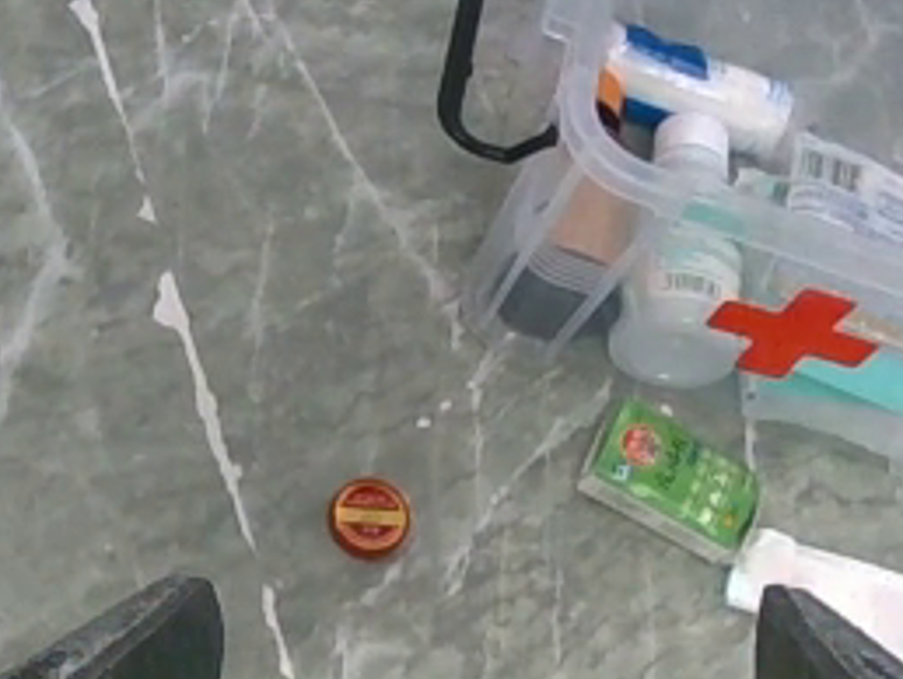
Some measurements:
In the horizontal range covered by the small red cap at 369,505 and the green packet at 670,481, is the green packet at 670,481 at the left or right end?
[1] right
[2] left
1
If the small red cap at 369,505 were packed so it is in the same image column as the green packet at 670,481, would that mean pushing it right?
[1] yes
[2] no
1
